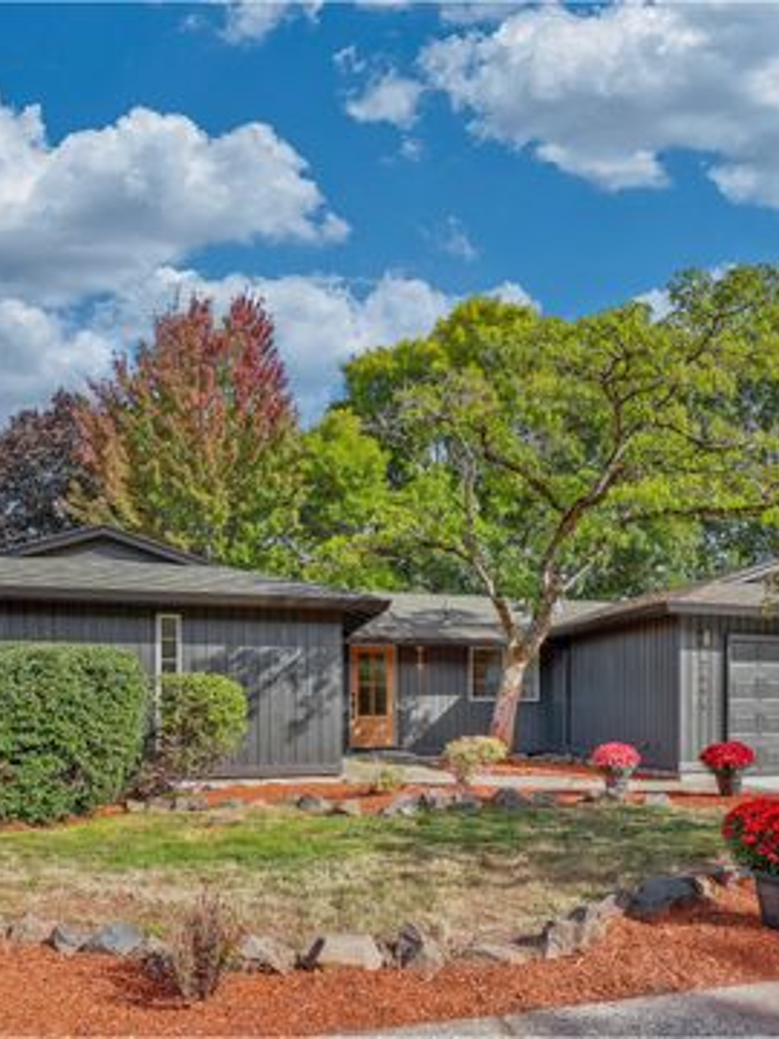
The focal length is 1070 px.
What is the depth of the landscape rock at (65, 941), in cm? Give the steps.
Edges: (46, 939), (90, 939)
Actual span ≈ 22.5 cm
Span in the image = 90 - 46 = 44 px
Distance = focal length × actual span / span in the image = 1070 × 22.5 / 44 = 547.2 cm
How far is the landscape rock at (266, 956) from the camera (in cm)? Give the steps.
Edges: (237, 951), (296, 958)
Actual span ≈ 27.5 cm
Span in the image = √((296 - 237)² + (958 - 951)²) = 59 px
Distance = focal length × actual span / span in the image = 1070 × 27.5 / 59 = 498.7 cm
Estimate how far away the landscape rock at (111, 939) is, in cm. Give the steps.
Edges: (86, 942), (144, 941)
Actual span ≈ 29.6 cm
Span in the image = √((144 - 86)² + (942 - 941)²) = 58 px
Distance = focal length × actual span / span in the image = 1070 × 29.6 / 58 = 546.1 cm
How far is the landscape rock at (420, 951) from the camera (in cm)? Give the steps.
Edges: (394, 948), (446, 948)
Actual span ≈ 24.8 cm
Span in the image = 446 - 394 = 52 px
Distance = focal length × actual span / span in the image = 1070 × 24.8 / 52 = 510.3 cm
